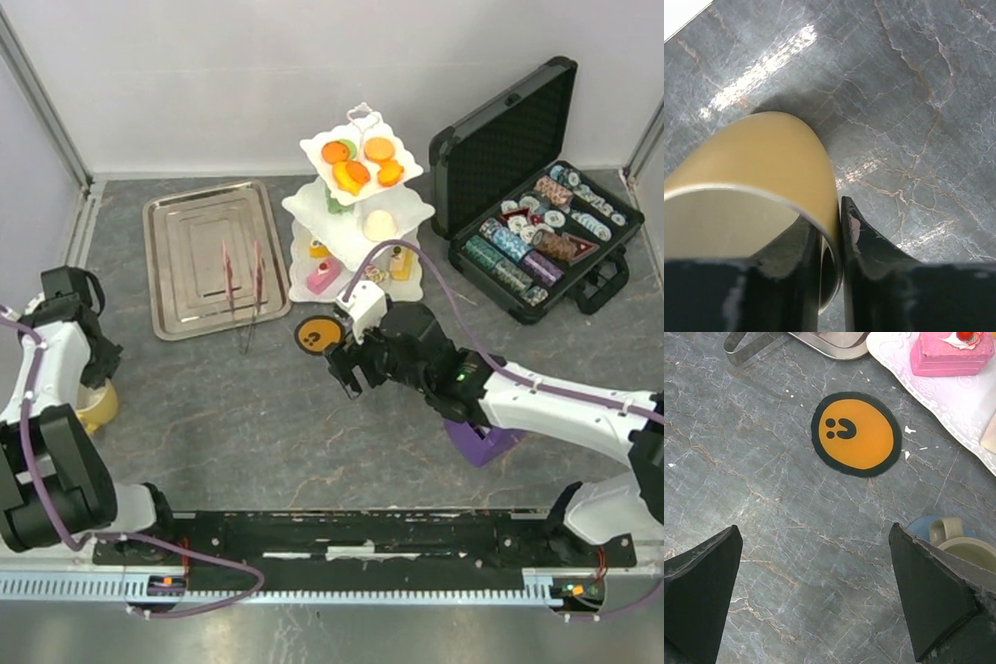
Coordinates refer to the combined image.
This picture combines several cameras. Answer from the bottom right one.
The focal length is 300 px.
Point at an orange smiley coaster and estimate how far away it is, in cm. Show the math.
Location: (856, 433)
Edges: (811, 434), (900, 434)
Apparent size = 900 - 811 = 89 px
Actual size: about 8.5 cm
Depth = focal length * actual size / apparent size = 300 * 8.5 / 89 = 28.7 cm
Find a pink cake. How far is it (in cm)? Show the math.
Location: (948, 353)
Edges: (910, 354), (993, 354)
Apparent size = 993 - 910 = 83 px
Actual size: about 7.2 cm
Depth = focal length * actual size / apparent size = 300 * 7.2 / 83 = 26.0 cm
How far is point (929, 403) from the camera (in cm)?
27.3
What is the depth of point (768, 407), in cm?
29.1
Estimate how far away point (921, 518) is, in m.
0.269
